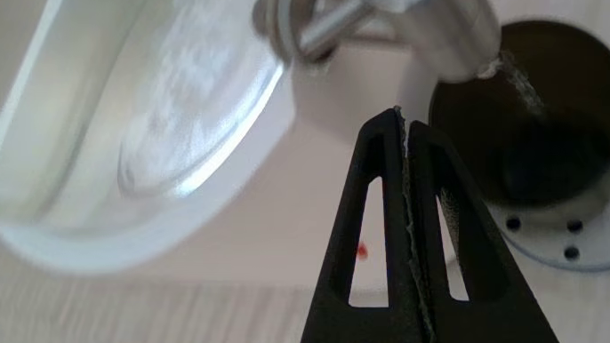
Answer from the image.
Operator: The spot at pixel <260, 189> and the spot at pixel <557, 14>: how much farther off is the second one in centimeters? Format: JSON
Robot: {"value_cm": 19}
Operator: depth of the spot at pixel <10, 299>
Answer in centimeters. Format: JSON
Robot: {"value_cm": 61}
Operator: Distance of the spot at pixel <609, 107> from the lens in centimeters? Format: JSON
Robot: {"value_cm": 23}
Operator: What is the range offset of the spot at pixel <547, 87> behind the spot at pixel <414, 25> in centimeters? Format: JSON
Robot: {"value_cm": 11}
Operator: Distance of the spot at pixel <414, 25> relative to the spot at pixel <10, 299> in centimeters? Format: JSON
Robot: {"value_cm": 60}
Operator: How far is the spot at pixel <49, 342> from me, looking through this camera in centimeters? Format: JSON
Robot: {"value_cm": 56}
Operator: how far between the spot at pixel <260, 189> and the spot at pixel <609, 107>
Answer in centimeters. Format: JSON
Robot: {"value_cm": 15}
